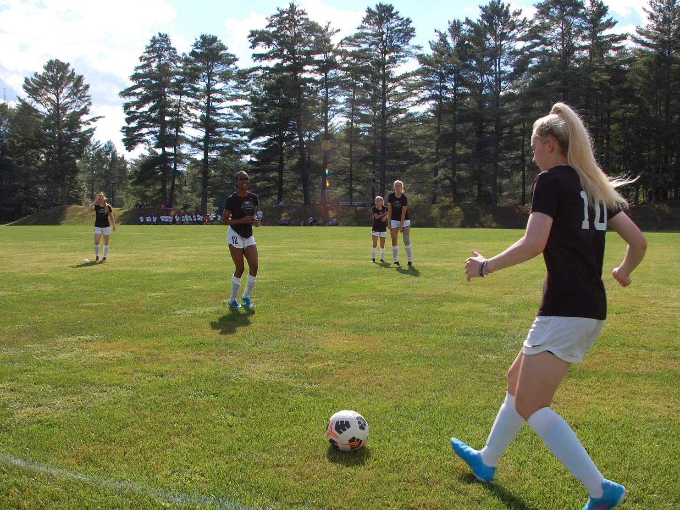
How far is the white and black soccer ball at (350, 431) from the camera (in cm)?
389.5
